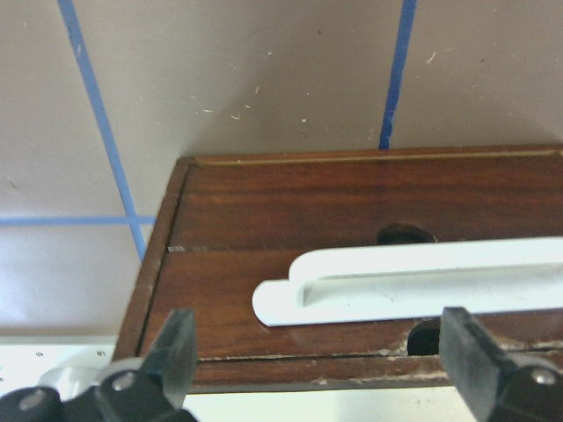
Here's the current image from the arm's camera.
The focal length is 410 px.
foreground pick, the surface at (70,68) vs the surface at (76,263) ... surface at (70,68)
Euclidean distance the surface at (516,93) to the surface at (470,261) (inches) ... 7.3
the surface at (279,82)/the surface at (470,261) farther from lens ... surface at (279,82)
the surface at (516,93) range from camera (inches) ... 13.1
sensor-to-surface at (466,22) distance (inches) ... 11.6
